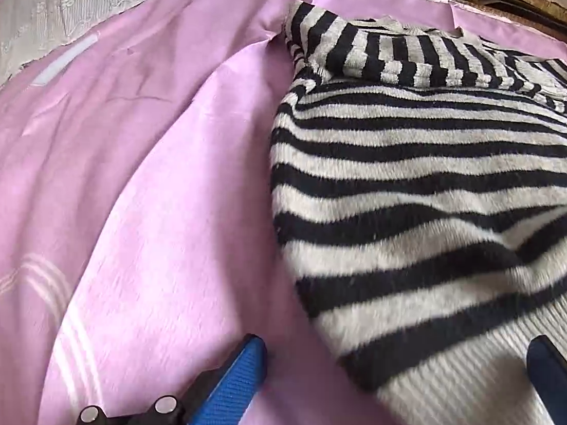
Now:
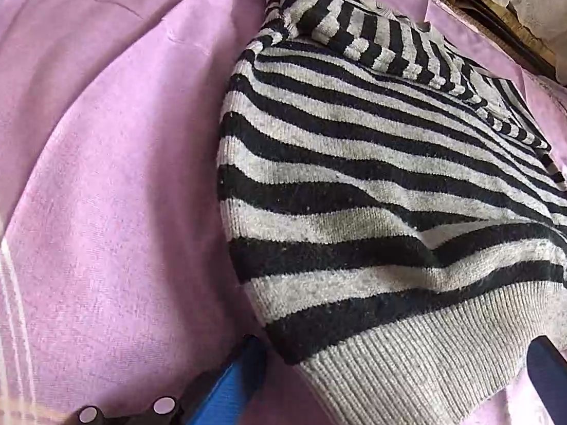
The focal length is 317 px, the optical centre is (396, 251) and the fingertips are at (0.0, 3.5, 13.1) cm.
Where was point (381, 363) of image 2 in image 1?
[470, 381]
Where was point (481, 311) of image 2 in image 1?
out of view
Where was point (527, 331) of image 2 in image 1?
out of view
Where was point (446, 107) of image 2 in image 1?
[500, 102]
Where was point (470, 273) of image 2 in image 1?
[558, 265]
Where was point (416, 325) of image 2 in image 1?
[508, 333]
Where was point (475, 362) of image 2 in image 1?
out of view
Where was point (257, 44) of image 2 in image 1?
[291, 96]
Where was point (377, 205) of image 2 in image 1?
[445, 217]
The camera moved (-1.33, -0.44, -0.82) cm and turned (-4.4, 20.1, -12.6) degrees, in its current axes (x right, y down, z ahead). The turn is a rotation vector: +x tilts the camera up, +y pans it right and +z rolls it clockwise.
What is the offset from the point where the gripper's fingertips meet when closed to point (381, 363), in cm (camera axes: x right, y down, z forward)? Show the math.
In image 1: (470, 381)
Lens distortion: too large to triangulate
Depth ~ 10.3 cm
Right of the camera ~ -0.5 cm
Down from the camera ~ 3.8 cm
From the fingertips = (right, down, depth) - fingertips = (-0.5, 3.8, 10.3) - (0.0, 3.5, 13.1) = (-0.5, 0.3, -2.8) cm
Between the fingers? maybe
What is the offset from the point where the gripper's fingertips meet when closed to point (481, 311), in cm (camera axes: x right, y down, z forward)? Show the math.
In image 1: out of view, so can't triangulate
Depth ~ 15.0 cm
Right of the camera ~ 4.2 cm
Down from the camera ~ 3.0 cm
From the fingertips = (right, down, depth) - fingertips = (4.2, 3.0, 15.0) - (0.0, 3.5, 13.1) = (4.2, -0.5, 1.9) cm
Between the fingers? no
